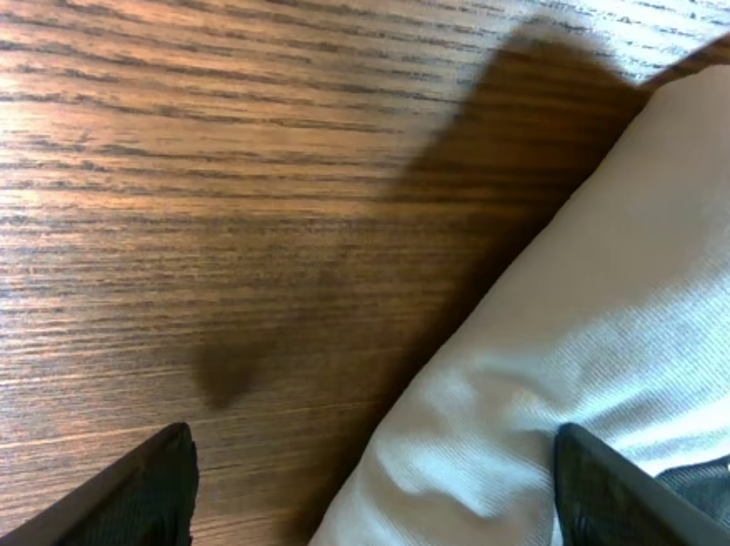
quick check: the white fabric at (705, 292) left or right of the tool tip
Right
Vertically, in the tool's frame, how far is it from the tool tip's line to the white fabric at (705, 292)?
3.0 cm up
